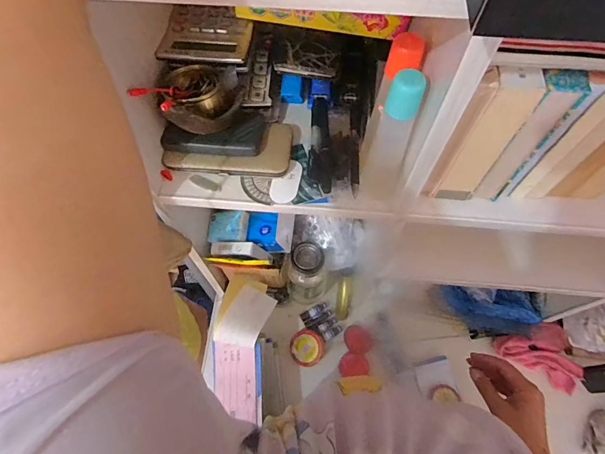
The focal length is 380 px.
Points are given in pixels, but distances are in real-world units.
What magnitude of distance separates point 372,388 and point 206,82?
0.361m

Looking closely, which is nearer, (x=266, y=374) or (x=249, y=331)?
(x=249, y=331)

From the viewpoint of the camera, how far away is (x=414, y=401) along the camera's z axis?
0.311 m

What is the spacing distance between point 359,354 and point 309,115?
1.687 ft

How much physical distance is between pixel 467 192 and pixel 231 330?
1.540 ft

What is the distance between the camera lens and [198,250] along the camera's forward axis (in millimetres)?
637

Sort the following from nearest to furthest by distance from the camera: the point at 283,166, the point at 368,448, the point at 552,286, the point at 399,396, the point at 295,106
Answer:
the point at 368,448 → the point at 399,396 → the point at 283,166 → the point at 295,106 → the point at 552,286

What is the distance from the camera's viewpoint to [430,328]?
80.6 cm

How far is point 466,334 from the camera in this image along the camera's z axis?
805 millimetres

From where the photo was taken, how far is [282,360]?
2.641 ft

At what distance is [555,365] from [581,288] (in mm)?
235

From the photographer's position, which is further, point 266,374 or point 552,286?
point 266,374

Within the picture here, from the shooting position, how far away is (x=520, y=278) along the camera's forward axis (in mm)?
656

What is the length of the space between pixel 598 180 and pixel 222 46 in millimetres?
467

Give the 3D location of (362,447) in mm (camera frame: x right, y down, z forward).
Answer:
(37, 138, 235)

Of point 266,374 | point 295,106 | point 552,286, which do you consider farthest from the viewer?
point 266,374

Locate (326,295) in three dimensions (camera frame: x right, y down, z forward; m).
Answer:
(0.057, 0.162, 0.889)

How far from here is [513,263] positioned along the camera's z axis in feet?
2.163

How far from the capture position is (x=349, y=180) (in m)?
0.456

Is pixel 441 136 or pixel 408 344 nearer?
pixel 441 136

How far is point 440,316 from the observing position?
816 millimetres

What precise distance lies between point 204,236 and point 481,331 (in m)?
0.600

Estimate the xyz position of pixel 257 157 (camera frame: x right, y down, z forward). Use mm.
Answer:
(-54, -84, 455)
